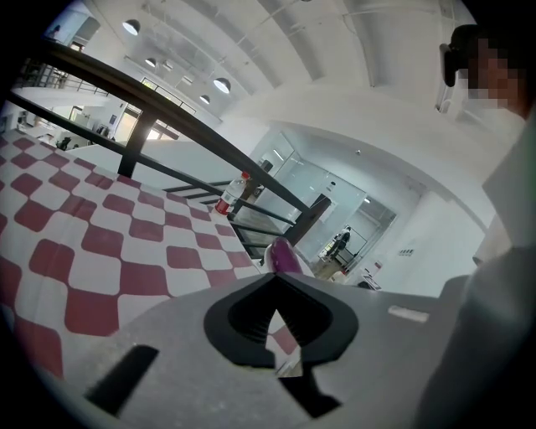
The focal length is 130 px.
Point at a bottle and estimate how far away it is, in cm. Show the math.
Pixel: (233, 191)
Opposite edges: (220, 213), (245, 172)
Span in pixels = √((245 - 220)² + (213 - 172)²) = 48 px
True span ≈ 19.8 cm
Distance = focal length × true span / span in pixels = 130 × 19.8 / 48 = 53.6 cm
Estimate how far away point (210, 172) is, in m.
1.985
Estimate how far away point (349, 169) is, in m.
3.260
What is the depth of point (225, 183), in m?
2.253
